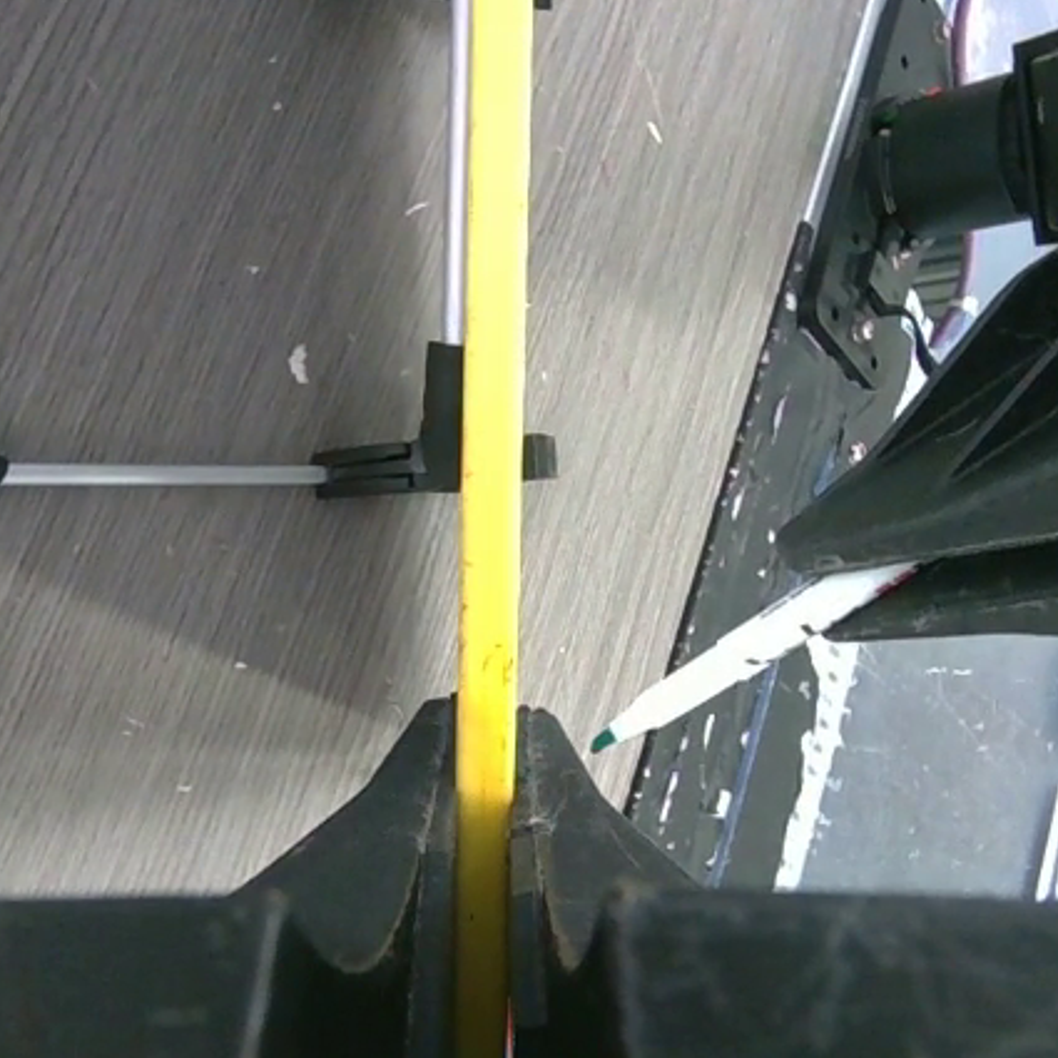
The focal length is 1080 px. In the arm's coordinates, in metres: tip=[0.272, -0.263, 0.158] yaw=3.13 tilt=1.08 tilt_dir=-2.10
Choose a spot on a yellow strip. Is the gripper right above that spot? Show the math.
Yellow strip: at (494, 414)
Spot straight below the gripper: (75, 669)
Gap right in the image ≈ -0.025 m, after correcting for the viewing angle (in raw pixels, the point is right of the landing spot)
Gap up in the image ≈ 0.037 m
Image right, in the arm's axes = (cos(yaw), sin(yaw)) = (cos(3.13), sin(3.13)) = (-1.000, 0.012)
Image up, in the arm's axes = (-sin(yaw), cos(yaw)) = (-0.012, -1.000)
Move = gap right × image right + gap up × image up = -0.025 × (-1.000, 0.012) + 0.037 × (-0.012, -1.000) = (0.025, -0.037) m
Goal = tip + move = (0.272, -0.263) + (0.025, -0.037) = (0.297, -0.300) m
Distance to move = √(0.025² + (-0.037)²) = 0.045 m
Lined up (within 0.02 m)? 0.045 ≥ 0.02, so no
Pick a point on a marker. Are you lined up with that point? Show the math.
Marker: at (825, 601)
Spot straight below the gripper: (75, 669)
Gap right in the image ≈ 0.095 m
Gap up in the image ≈ 0.017 m
Image right, in the arm's axes = (cos(yaw), sin(yaw)) = (cos(3.13), sin(3.13)) = (-1.000, 0.012)
Image up, in the arm's axes = (-sin(yaw), cos(yaw)) = (-0.012, -1.000)
Move = gap right × image right + gap up × image up = 0.095 × (-1.000, 0.012) + 0.017 × (-0.012, -1.000) = (-0.095, -0.016) m
Goal = tip + move = (0.272, -0.263) + (-0.095, -0.016) = (0.177, -0.279) m
Distance to move = √((-0.095)² + (-0.016)²) = 0.096 m
Lined up (within 0.02 m)? 0.096 ≥ 0.02, so no
